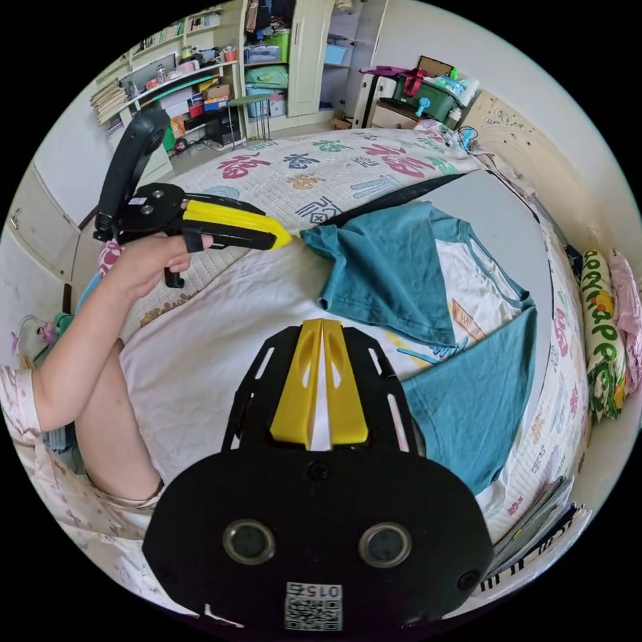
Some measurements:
Looking through the camera, point [290, 279] is about 29.2 centimeters away.
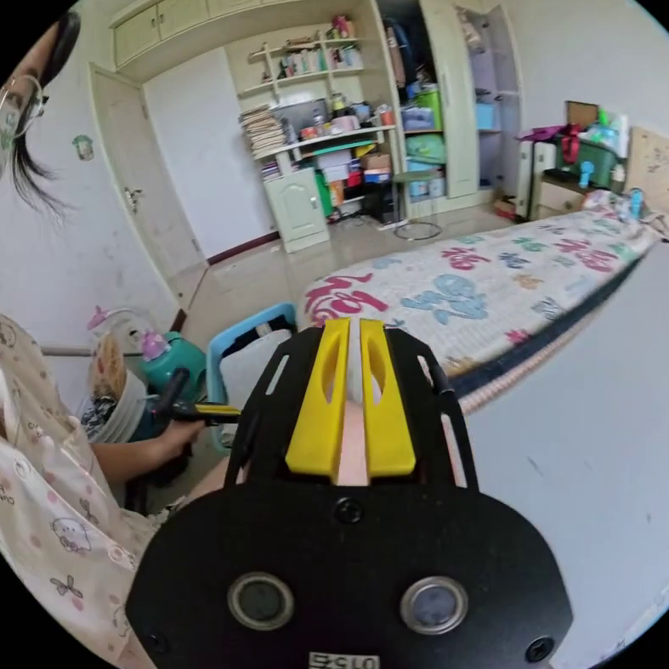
Looking through the camera, point [425, 190] is about 262.9 centimeters away.
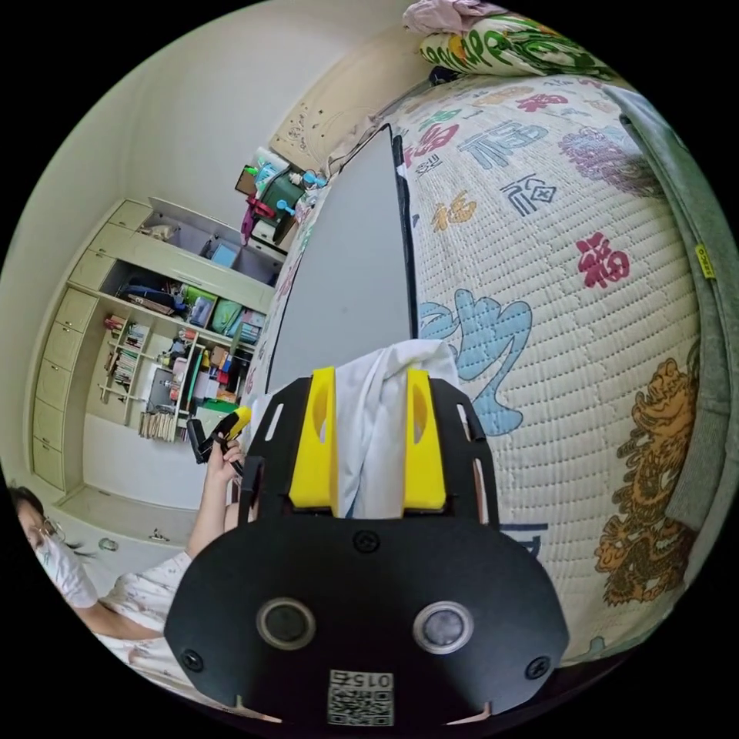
Looking through the camera, point [437, 309] is about 26.9 centimeters away.
